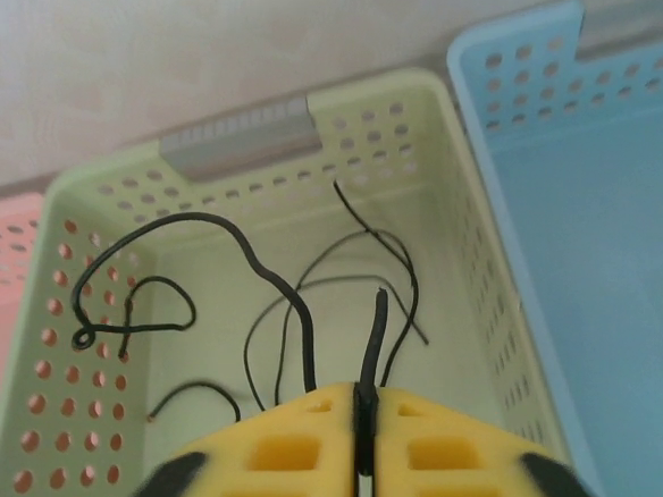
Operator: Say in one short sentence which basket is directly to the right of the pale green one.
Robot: The light blue basket is to the right of the pale green one.
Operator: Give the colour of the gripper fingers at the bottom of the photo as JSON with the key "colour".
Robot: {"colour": "yellow"}
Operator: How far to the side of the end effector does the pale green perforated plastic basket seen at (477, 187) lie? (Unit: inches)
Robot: 1.8 inches to the right
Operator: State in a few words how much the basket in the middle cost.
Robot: Can't tell from the photo.
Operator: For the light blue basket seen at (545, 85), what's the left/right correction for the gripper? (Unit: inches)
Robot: 3.7 inches to the right
